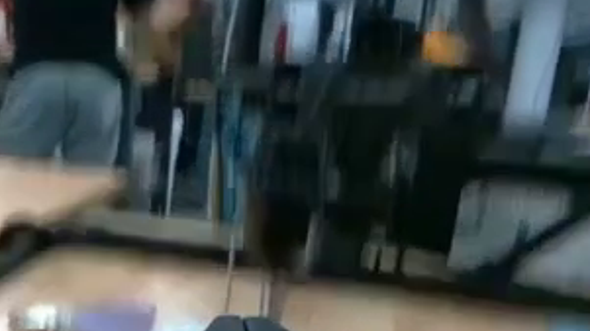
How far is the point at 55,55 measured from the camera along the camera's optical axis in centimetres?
198.1

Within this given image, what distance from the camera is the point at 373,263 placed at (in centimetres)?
78.7

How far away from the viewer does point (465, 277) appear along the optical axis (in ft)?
2.475

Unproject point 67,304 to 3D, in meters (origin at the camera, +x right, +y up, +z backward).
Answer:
(-0.231, -0.141, -0.609)

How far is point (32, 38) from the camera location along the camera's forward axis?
1964 millimetres

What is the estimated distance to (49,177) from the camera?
1.187 metres

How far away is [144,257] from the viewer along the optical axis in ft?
2.582

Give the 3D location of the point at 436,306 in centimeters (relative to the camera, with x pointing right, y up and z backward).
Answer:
(15.4, -15.9, -73.2)

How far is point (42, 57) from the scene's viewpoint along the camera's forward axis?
197.6cm

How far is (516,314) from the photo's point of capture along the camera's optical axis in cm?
74.0

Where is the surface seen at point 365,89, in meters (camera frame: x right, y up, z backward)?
(0.052, 0.058, -0.524)

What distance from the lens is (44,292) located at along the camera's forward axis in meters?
0.631
